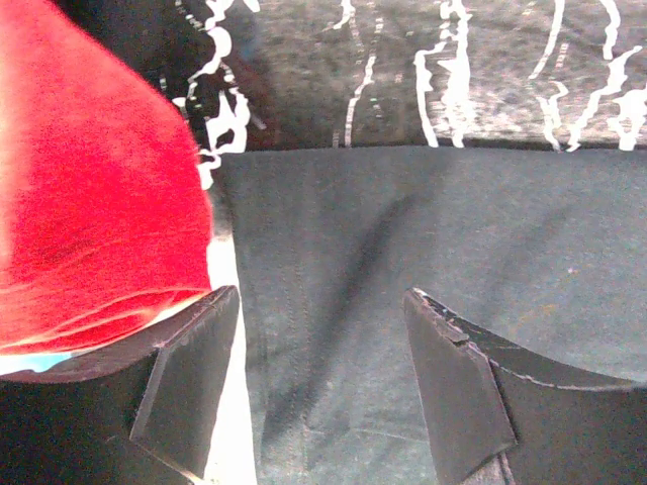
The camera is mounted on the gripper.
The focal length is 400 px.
Estimate the distance between the camera and point x=454, y=158. (Unit: mm) Reply in plain English.

It's 155 millimetres away.

What's the z-distance of point x=204, y=387 from the camera? (Unit: mm) Reply in plain English.

Around 110 millimetres.

Which of point x=512, y=102 and point x=428, y=356 is the camera farther from? Reply in plain English.

point x=512, y=102

How far does point x=362, y=90 lie from the point of view of this shot? (Unit: mm) Reply in plain English.

Close to 151 millimetres.

What depth would a depth sensor at the camera report for point x=298, y=109? (Unit: mm) Reply in plain English.

Maybe 155 millimetres.

How far are point x=524, y=158 and point x=204, y=387 from each other? (Unit: mm) Reply in plain English.

About 141 millimetres, straight-line.

Determine whether point x=524, y=158 is located at a distance greater than 300 millimetres from the camera.

No

